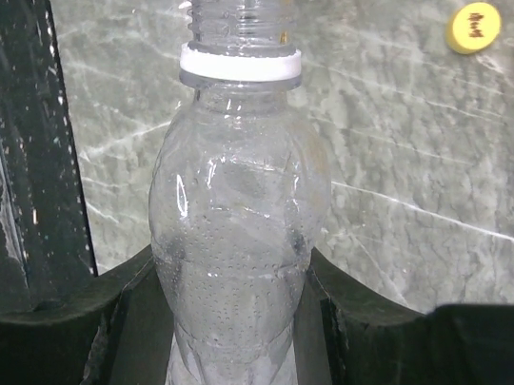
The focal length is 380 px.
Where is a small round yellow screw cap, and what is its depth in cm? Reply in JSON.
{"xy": [473, 27], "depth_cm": 23.8}
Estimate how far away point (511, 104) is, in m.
0.25
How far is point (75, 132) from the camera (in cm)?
29.6
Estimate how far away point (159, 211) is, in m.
0.10
